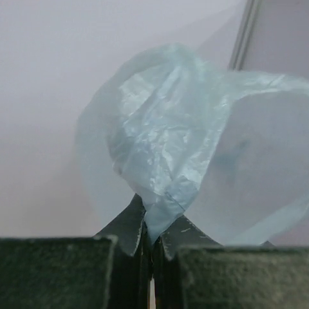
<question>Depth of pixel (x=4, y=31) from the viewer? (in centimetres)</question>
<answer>49.7cm.</answer>
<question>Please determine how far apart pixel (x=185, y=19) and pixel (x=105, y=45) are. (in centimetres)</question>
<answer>25.0cm.</answer>
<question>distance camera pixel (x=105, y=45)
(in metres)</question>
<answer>0.631m.</answer>
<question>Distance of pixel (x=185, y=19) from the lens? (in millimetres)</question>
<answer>741mm.</answer>
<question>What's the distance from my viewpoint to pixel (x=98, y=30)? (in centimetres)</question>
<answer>60.7cm.</answer>
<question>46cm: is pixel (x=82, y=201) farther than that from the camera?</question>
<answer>Yes.</answer>
